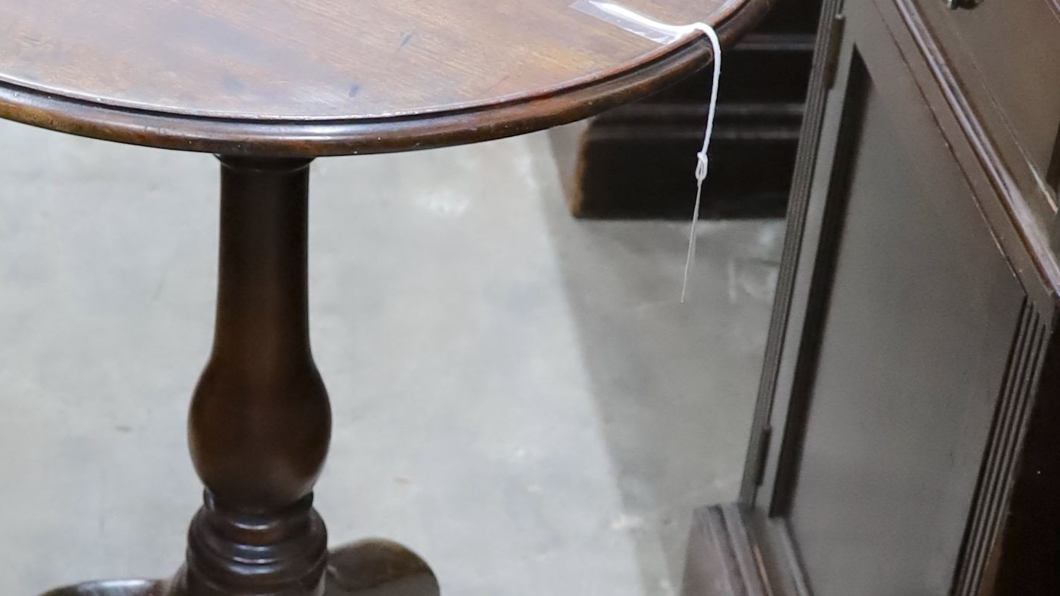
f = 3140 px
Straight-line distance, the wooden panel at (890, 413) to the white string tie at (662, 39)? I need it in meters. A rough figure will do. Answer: 0.3
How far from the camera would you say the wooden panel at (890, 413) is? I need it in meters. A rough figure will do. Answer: 1.8
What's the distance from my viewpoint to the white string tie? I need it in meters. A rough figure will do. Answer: 1.5
